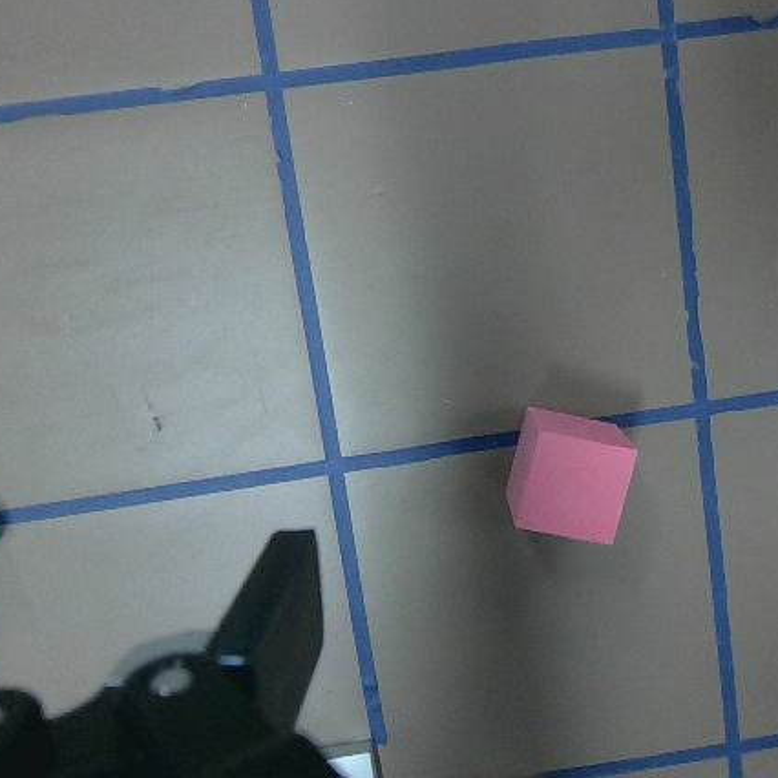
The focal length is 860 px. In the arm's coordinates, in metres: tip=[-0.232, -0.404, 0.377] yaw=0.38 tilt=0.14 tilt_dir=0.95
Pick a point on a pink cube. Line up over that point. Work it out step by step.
Pink cube: pixel (572, 477)
Spot straight below the gripper: (473, 322)
Error right in the picture ≈ 0.052 m
Error up in the picture ≈ -0.083 m
Picture right, in the arm's axes = (cos(yaw), sin(yaw)) = (cos(0.38), sin(0.38)) = (0.929, 0.371)
Picture up, in the arm's axes = (-sin(yaw), cos(yaw)) = (-0.371, 0.929)
Move = error right × picture right + error up × picture up = 0.052 × (0.929, 0.371) + (-0.083) × (-0.371, 0.929) = (0.079, -0.058) m
Goal = tip + move = (-0.232, -0.404) + (0.079, -0.058) = (-0.153, -0.462) m
Length of the move = √(0.079² + (-0.058)²) = 0.098 m
Lined up before the move (within 0.02 m)? 0.098 ≥ 0.02, so no
